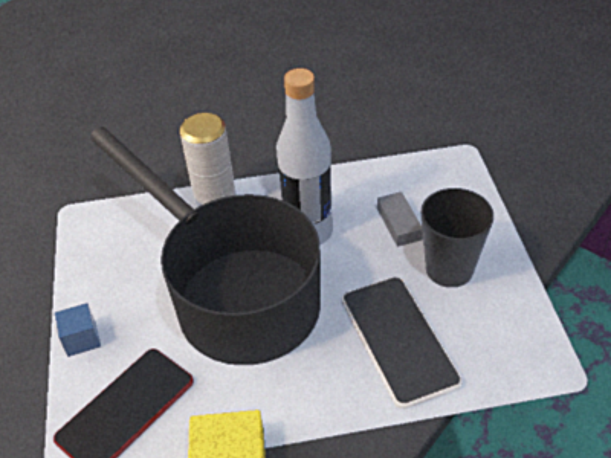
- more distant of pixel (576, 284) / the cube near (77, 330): pixel (576, 284)
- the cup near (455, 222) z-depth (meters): 0.920
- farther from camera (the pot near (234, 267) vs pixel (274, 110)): pixel (274, 110)
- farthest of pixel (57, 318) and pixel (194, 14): pixel (194, 14)
